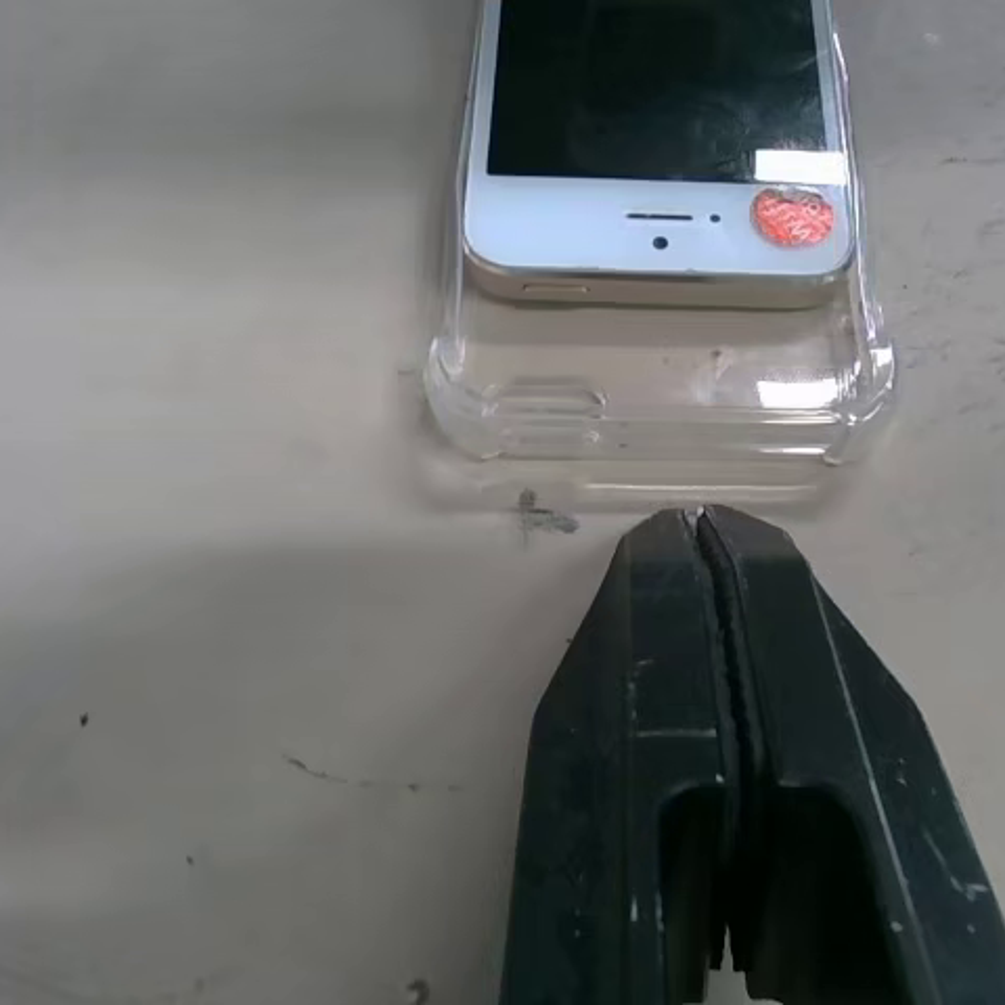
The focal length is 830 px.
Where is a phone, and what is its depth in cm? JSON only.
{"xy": [660, 141], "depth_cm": 12.1}
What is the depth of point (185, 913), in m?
0.084
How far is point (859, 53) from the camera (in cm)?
14.2
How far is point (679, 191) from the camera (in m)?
0.117
